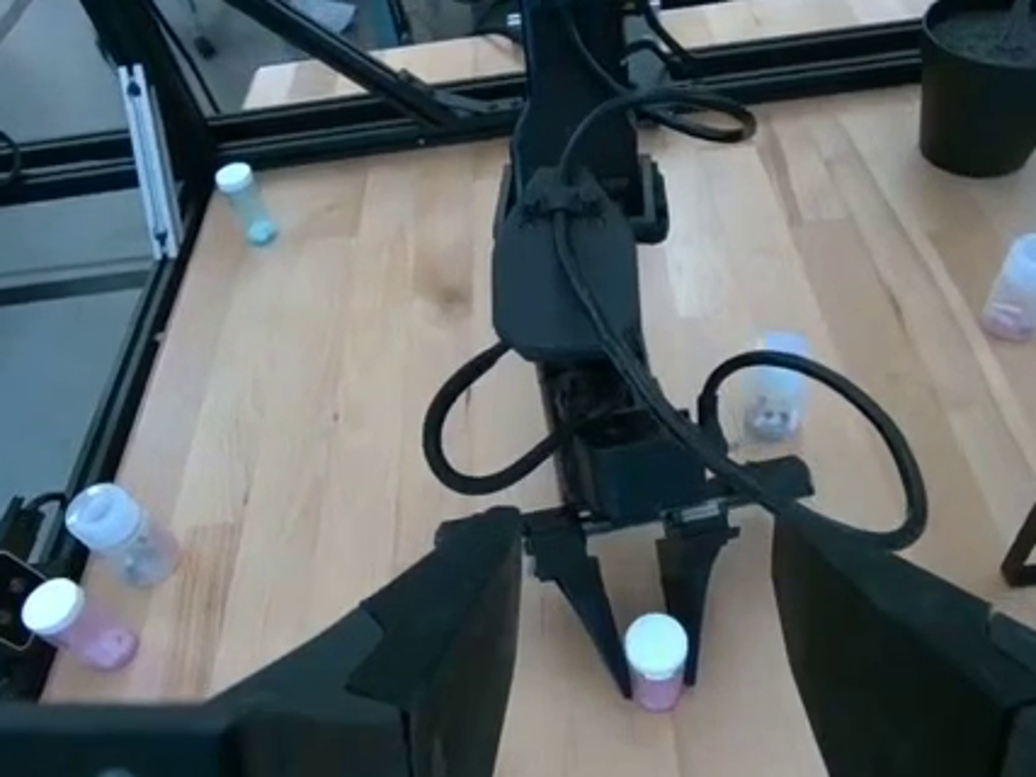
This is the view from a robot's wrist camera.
If a cloth is pulled across the picture starting from the left edge, which gets covered first: the white bottle at (1034,275) or the white cap at (656,634)? the white cap
If this photo were flipped top-to-bottom, on which side of centre would the white bottle at (1034,275) be: left or right? right
